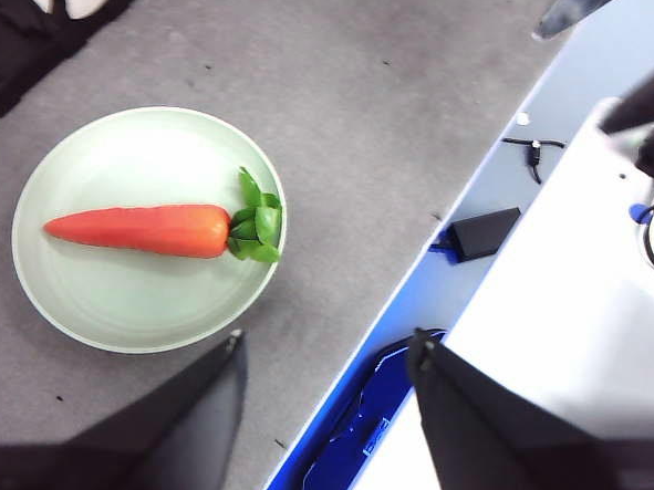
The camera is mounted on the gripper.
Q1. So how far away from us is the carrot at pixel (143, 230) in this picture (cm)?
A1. 37 cm, roughly.

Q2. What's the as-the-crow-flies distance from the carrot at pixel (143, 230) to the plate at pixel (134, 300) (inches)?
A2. Best guess: 2 in.

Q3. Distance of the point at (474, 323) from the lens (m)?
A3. Its depth is about 0.40 m.

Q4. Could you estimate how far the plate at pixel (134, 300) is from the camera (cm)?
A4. I'd say 38 cm.

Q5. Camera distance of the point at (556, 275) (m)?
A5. It's roughly 0.42 m from the lens.

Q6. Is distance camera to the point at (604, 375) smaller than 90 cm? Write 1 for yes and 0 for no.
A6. 1

